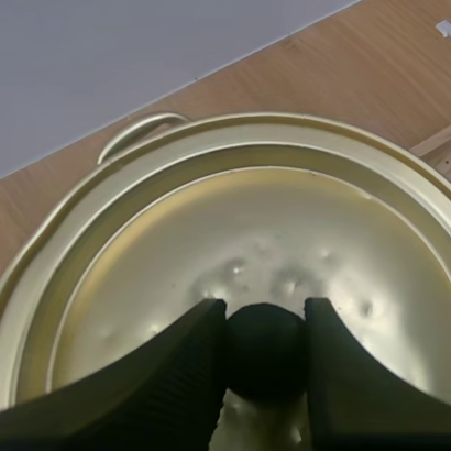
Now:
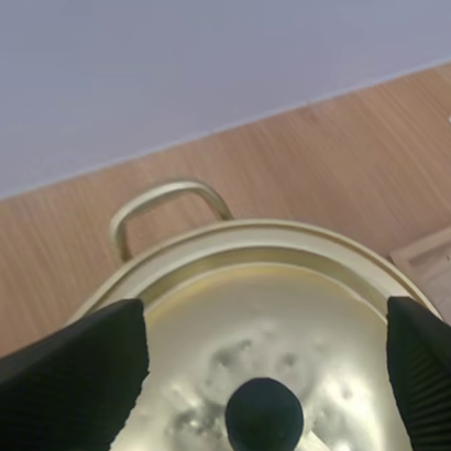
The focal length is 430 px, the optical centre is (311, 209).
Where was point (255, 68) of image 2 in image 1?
[224, 3]
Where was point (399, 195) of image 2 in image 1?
[391, 109]
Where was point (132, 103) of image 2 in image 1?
[108, 58]
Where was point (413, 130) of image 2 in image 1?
[398, 43]
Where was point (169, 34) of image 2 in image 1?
out of view
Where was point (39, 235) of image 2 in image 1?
[47, 202]
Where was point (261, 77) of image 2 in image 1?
[232, 12]
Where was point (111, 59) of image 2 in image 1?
[75, 12]
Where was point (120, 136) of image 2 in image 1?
[105, 95]
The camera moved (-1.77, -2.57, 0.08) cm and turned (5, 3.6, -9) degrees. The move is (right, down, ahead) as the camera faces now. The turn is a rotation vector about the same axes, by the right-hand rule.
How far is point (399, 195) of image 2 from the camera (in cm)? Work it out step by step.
Match in image 1: (391, 109)
Lens distortion: small
Without the rotation = (391, 109) rotated by (-5, -3.6, 9) degrees = (374, 160)
Disparity in y = 160 - 195 = -35 px
Pixels from centre = 160 - 209 = -49 px
Depth = (focal length * move down - pixels from centre * move ahead) / disparity = (430 * (-2.57) - (-49) * 0.08) / (-35) = (-1105.1 - (-3.92)) / (-35) = -1101.18 / (-35) = 31.5 cm
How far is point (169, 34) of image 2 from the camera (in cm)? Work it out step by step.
Match in image 1: out of view, so can't triangulate
Estimated depth ≈ 23.6 cm
